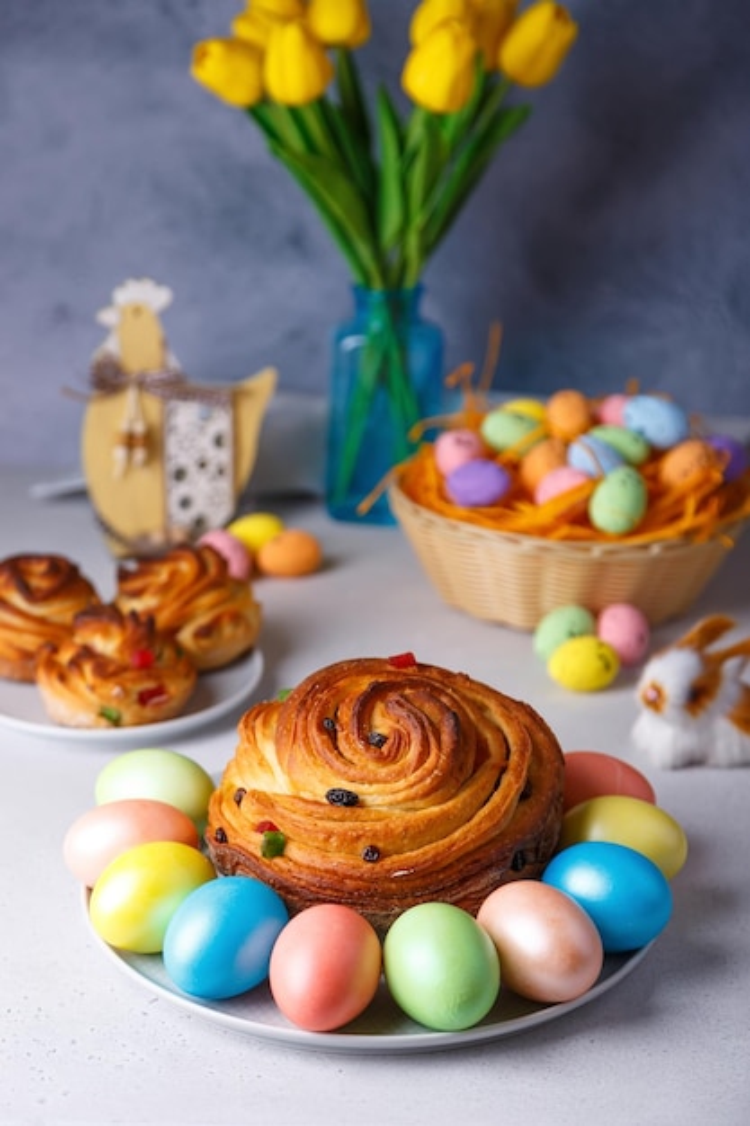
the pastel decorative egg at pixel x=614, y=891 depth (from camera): 3.4 ft
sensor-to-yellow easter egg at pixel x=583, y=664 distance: 4.4 ft
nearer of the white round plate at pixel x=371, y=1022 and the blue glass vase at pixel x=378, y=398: The white round plate
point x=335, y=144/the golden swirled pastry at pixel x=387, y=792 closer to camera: The golden swirled pastry at pixel x=387, y=792
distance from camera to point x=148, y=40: 5.6 ft
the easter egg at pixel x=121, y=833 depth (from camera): 3.5 ft
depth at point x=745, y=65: 5.6 ft
